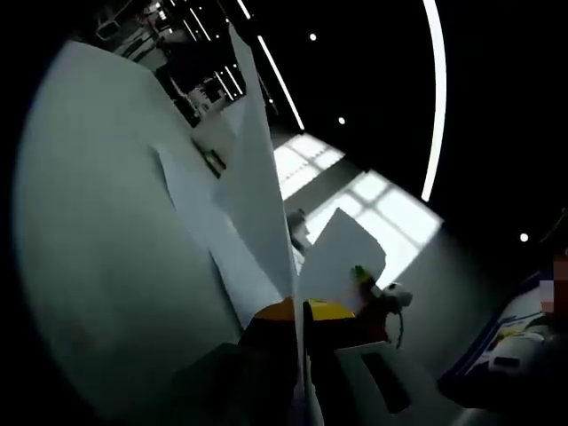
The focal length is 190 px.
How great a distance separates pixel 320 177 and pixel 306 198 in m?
0.55

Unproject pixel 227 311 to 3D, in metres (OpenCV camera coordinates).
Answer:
(-0.071, 0.098, 0.159)

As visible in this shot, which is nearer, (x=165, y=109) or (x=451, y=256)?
(x=165, y=109)

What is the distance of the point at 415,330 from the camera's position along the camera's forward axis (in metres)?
1.69

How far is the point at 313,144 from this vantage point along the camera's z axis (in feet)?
14.56

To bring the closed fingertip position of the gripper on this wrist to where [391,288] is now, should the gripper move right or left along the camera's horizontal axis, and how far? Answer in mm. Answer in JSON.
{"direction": "right", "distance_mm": 257}

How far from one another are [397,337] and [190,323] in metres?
2.52

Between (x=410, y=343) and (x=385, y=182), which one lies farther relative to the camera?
(x=385, y=182)

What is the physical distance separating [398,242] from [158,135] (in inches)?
113.42

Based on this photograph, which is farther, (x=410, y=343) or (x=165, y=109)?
(x=410, y=343)

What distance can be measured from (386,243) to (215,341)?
2.81m

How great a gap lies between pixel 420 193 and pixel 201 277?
3492mm

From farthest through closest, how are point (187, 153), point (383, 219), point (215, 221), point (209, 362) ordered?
point (383, 219), point (187, 153), point (215, 221), point (209, 362)

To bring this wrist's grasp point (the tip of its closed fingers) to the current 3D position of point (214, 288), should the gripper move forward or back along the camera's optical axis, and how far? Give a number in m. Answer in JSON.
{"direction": "forward", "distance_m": 0.045}

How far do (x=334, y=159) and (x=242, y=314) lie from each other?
402.3 centimetres

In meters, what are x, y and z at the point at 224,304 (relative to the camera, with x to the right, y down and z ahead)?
(-0.075, 0.093, 0.165)

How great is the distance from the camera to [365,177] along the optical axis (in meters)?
3.36

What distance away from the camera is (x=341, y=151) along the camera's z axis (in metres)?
3.97

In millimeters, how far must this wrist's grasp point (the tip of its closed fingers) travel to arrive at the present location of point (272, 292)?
226

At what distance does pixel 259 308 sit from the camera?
0.738 ft

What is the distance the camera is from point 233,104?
14.932 feet

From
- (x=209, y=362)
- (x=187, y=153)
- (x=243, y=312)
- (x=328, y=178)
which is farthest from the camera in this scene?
(x=328, y=178)

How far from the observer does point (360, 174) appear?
3437mm

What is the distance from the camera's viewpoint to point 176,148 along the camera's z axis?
0.34m

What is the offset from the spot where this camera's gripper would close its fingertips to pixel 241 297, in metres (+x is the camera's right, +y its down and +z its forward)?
(-0.067, 0.052, 0.081)

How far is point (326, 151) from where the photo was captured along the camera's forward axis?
413.5 centimetres

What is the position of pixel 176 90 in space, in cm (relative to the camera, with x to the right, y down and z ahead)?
(-240.4, -243.0, 247.5)
